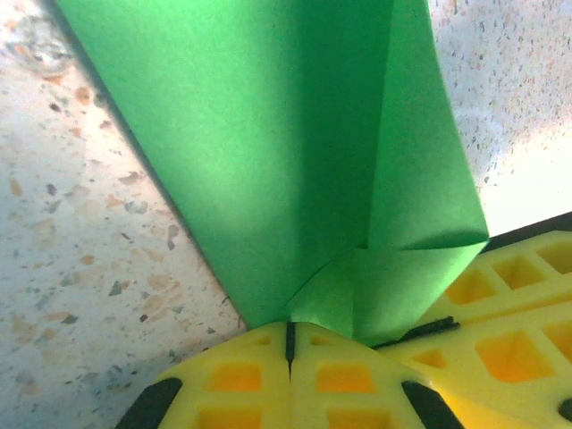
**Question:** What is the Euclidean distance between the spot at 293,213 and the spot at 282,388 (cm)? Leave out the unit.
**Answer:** 4

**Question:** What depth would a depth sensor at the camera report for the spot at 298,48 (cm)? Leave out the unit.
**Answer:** 8

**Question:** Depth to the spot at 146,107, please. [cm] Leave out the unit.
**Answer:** 6

